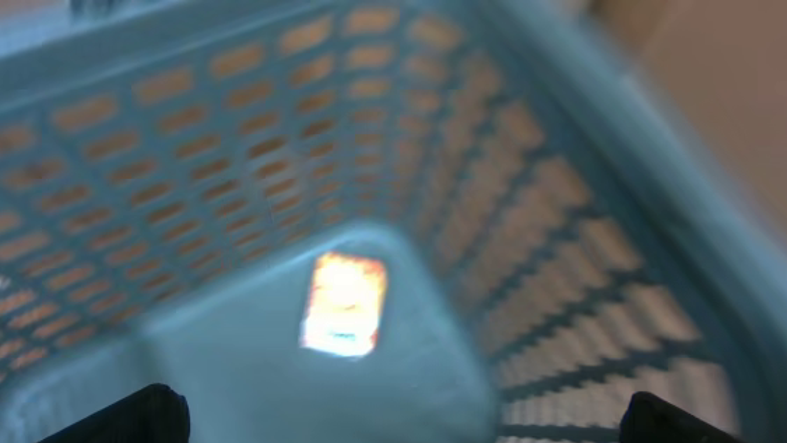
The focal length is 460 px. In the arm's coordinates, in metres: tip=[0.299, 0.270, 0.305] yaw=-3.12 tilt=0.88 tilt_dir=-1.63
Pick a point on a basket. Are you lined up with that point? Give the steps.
Basket: at (201, 141)
Going straight down, the gripper lands at: (361, 441)
Offset right in the picture ≈ -0.100 m
Offset up in the picture ≈ 0.149 m
Picture right, in the arm's axes = (cos(yaw), sin(yaw)) = (cos(-3.12), sin(-3.12)) = (-1.000, -0.022)
Picture up, in the arm's axes = (-sin(yaw), cos(yaw)) = (0.022, -1.000)
Move = offset right × picture right + offset up × picture up = -0.100 × (-1.000, -0.022) + 0.149 × (0.022, -1.000) = (0.103, -0.147) m
Target = tip + move = (0.299, 0.270) + (0.103, -0.147) = (0.402, 0.123) m
Length of the move = √(0.103² + (-0.147)²) = 0.179 m
Lined up (within 0.02 m)? 0.179 ≥ 0.02, so no
